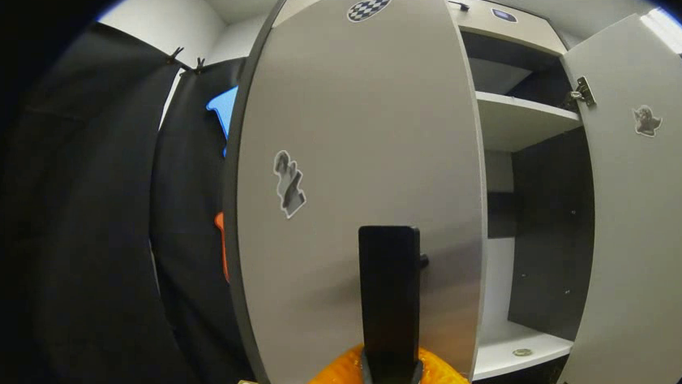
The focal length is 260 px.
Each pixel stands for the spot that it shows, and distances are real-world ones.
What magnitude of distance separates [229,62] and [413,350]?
112.9 cm

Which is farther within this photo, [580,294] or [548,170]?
[548,170]

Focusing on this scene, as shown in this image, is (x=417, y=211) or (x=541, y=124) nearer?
(x=417, y=211)

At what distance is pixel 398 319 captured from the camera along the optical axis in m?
0.100

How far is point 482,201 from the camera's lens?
0.148m

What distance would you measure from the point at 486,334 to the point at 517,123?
0.478 meters

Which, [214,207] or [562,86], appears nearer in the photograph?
[562,86]

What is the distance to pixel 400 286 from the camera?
103 millimetres

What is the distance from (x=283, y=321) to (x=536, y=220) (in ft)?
1.579

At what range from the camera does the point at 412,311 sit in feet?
0.324

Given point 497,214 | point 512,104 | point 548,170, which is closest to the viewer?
point 512,104

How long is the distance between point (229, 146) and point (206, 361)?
0.863 meters

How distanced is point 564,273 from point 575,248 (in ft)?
0.192

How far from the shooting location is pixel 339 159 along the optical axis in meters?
0.207

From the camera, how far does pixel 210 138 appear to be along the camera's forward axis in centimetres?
78.2

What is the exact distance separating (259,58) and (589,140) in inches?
18.24

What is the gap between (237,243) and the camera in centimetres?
25.2

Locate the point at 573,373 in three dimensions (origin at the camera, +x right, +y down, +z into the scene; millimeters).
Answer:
(345, 303, 175)

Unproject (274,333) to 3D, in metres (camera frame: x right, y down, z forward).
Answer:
(-0.077, 0.159, 0.227)

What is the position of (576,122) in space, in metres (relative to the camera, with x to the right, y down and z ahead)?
(0.339, -0.142, 0.261)

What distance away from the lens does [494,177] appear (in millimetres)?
510

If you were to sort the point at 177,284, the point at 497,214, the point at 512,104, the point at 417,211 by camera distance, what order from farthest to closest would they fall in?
the point at 177,284
the point at 497,214
the point at 512,104
the point at 417,211

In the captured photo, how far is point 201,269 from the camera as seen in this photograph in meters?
0.687
